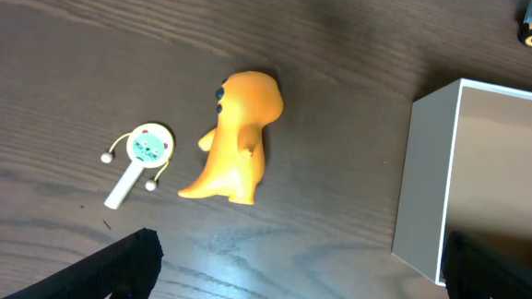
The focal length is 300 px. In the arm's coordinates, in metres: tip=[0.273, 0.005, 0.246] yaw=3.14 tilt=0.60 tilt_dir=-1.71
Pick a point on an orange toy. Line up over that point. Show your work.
Orange toy: at (249, 95)
Where the gripper would land: (275, 198)
Offset right in the image ≈ -0.030 m
Offset up in the image ≈ 0.105 m
Image right, in the arm's axes = (cos(yaw), sin(yaw)) = (cos(3.14), sin(3.14)) = (-1.000, 0.002)
Image up, in the arm's axes = (-sin(yaw), cos(yaw)) = (-0.002, -1.000)
Move = offset right * image right + offset up * image up = -0.030 * (-1.000, 0.002) + 0.105 * (-0.002, -1.000) = (0.030, -0.105) m
Target = tip + move = (0.273, 0.005) + (0.030, -0.105) = (0.303, -0.100) m
Distance to move = sqrt(0.030^2 + (-0.105)^2) = 0.109 m
Lined up before the move (within 0.02 m)? 0.109 >= 0.02, so no
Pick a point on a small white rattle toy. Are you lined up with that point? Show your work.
Small white rattle toy: at (150, 140)
Where the gripper would land: (275, 198)
Offset right in the image ≈ -0.142 m
Offset up in the image ≈ 0.064 m
Image right, in the arm's axes = (cos(yaw), sin(yaw)) = (cos(3.14), sin(3.14)) = (-1.000, 0.002)
Image up, in the arm's axes = (-sin(yaw), cos(yaw)) = (-0.002, -1.000)
Move = offset right * image right + offset up * image up = -0.142 * (-1.000, 0.002) + 0.064 * (-0.002, -1.000) = (0.142, -0.064) m
Target = tip + move = (0.273, 0.005) + (0.142, -0.064) = (0.415, -0.059) m
Distance to move = sqrt(0.142^2 + (-0.064)^2) = 0.156 m
Lined up (within 0.02 m)? 0.156 >= 0.02, so no
